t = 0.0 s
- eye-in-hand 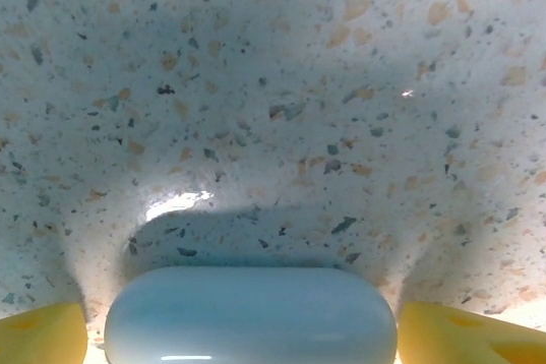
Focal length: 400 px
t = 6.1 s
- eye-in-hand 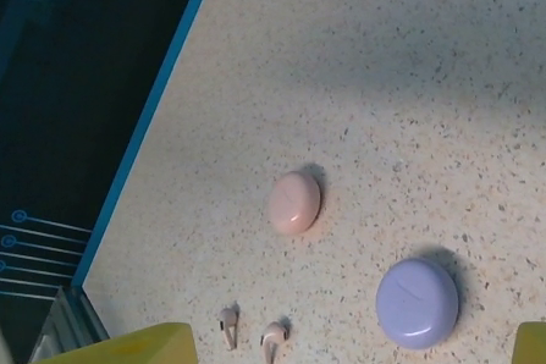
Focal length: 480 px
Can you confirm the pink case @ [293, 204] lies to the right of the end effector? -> Nope.
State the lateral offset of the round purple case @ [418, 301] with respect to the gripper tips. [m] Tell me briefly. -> 0.036 meters to the right, roughly.
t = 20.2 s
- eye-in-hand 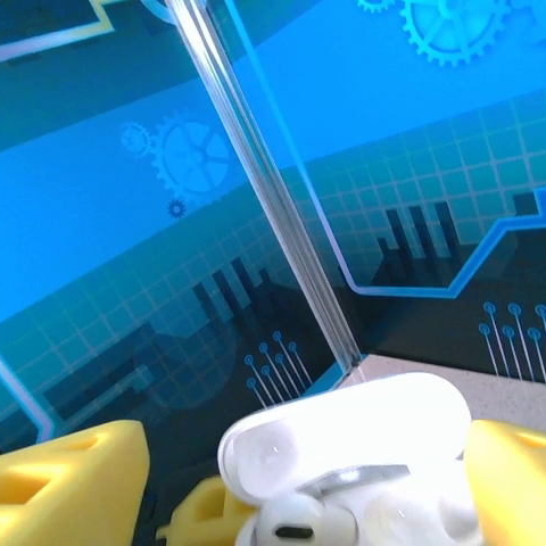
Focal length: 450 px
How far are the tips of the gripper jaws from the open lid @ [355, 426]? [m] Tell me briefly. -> Around 0.014 meters, I'd say.
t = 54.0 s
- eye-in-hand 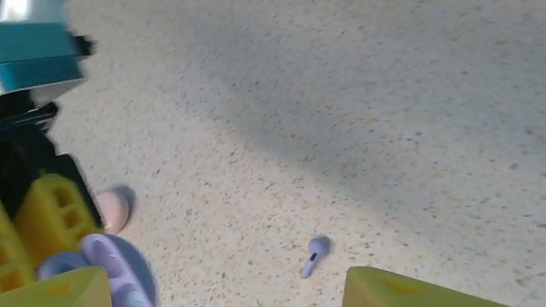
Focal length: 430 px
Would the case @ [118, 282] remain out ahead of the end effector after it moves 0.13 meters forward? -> Nope.
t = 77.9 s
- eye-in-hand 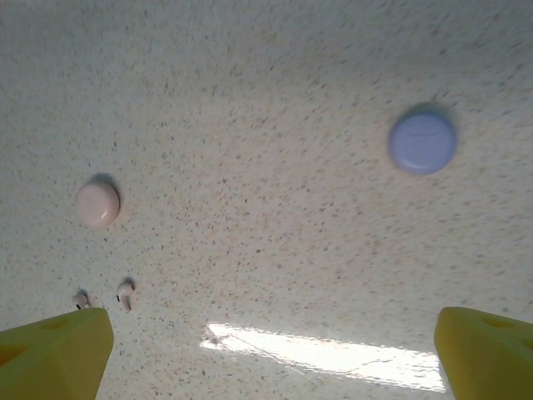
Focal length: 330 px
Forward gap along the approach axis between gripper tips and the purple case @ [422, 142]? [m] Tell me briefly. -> Estimated 0.174 meters.
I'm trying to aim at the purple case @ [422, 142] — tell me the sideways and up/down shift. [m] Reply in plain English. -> 0.116 meters to the right and 0.005 meters up in the end effector's frame.
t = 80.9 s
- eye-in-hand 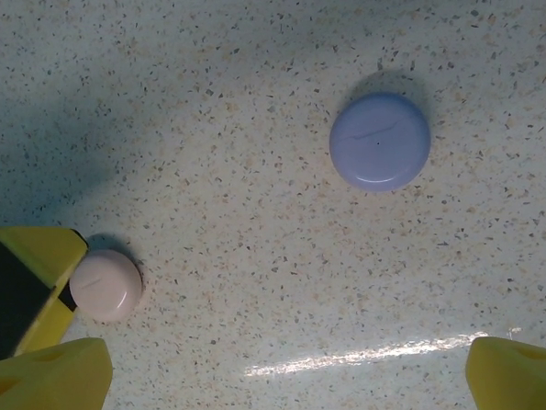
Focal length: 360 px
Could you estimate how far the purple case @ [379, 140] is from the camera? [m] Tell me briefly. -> About 0.173 meters from the camera.
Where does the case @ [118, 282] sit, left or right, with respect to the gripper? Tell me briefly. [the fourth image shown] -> Left!
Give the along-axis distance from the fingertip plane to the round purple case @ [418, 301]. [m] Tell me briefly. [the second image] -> Something like 0.128 meters.
